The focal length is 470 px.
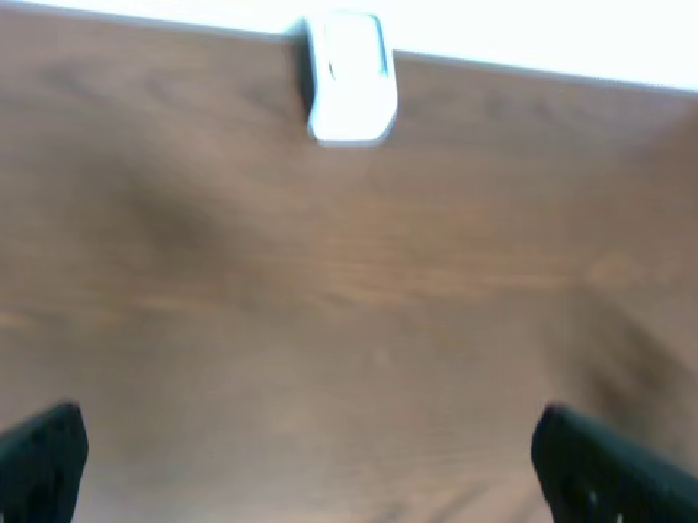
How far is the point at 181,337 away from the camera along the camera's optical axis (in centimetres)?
39.2

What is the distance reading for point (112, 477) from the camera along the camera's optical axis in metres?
0.333

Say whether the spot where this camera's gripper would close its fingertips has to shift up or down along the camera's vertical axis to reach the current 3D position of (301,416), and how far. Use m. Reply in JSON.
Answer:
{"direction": "down", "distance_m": 0.100}

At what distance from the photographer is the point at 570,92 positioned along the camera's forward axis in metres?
0.775

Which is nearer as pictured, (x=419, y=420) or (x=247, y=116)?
(x=419, y=420)

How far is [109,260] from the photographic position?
39.4 cm

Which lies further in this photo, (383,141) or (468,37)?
(468,37)

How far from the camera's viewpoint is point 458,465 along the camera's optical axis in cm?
44.8

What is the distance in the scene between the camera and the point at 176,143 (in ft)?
1.527

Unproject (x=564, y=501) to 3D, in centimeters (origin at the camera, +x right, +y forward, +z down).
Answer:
(3.9, 8.9, 4.4)

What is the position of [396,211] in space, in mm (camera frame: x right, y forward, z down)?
(52, 541, -57)

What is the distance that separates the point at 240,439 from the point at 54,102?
1.191 ft

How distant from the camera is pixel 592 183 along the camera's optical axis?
2.296 ft

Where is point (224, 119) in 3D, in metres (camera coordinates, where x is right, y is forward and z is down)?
(-0.135, 0.499, -0.153)

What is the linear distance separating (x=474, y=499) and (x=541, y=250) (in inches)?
12.14

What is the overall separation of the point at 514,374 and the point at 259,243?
300mm

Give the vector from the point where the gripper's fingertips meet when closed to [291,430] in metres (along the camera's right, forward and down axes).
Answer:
(-0.040, 0.304, 0.110)

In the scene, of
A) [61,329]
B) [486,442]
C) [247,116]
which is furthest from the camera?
[247,116]

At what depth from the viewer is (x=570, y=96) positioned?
0.771 metres

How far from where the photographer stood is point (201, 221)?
443mm

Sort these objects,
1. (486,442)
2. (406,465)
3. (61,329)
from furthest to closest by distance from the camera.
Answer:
(486,442) → (406,465) → (61,329)

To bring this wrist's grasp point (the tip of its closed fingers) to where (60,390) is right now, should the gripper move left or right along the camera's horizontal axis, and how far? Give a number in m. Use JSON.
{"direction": "left", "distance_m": 0.211}

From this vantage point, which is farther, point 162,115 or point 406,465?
point 162,115

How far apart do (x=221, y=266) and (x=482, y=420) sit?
295 millimetres

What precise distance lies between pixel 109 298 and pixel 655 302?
2.147ft

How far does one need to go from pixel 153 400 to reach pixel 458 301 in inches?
12.76

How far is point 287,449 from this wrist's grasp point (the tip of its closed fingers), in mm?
324
